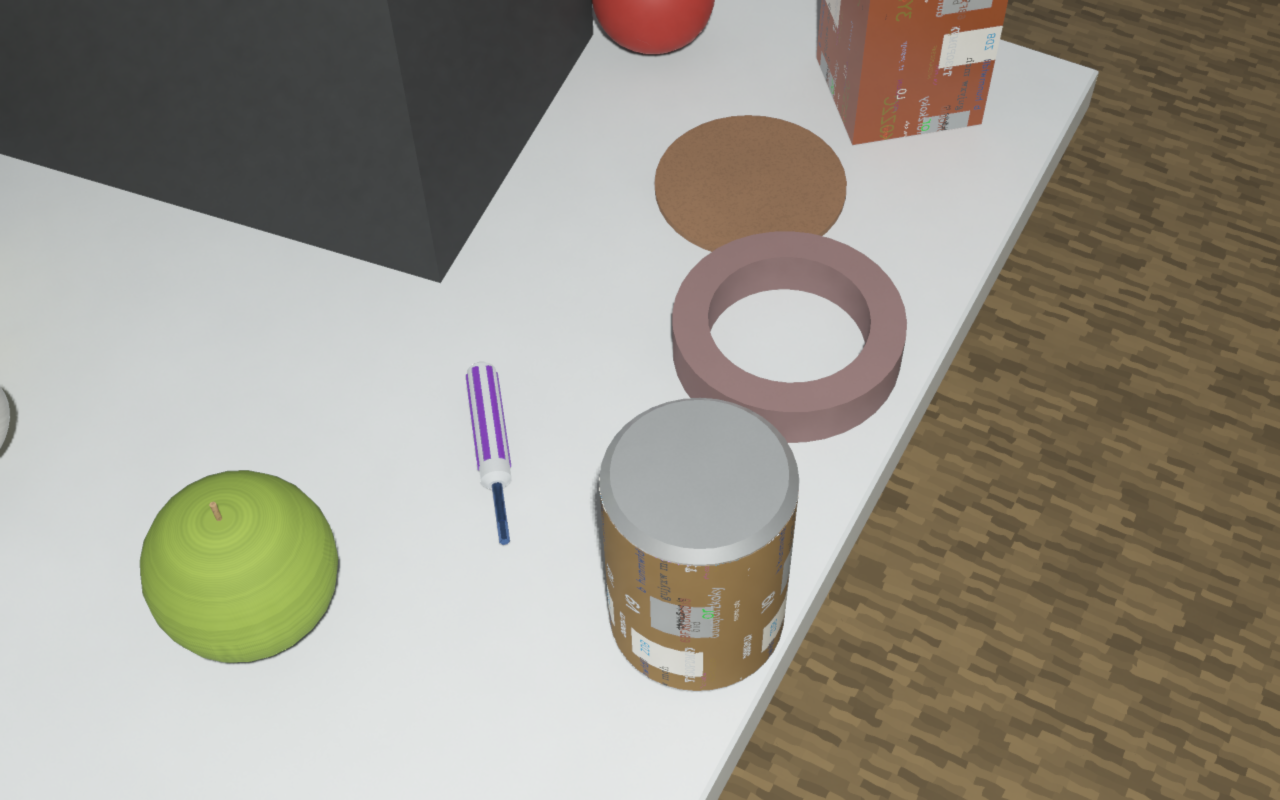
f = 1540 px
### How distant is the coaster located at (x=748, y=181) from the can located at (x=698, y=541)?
11.9 in or so.

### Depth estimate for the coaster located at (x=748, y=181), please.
I'd say 31.6 in.

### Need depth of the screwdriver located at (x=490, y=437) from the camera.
Close to 27.4 in.

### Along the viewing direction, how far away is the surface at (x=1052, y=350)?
74.2 in.

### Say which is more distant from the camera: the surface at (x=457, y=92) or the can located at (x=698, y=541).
I think the surface at (x=457, y=92).

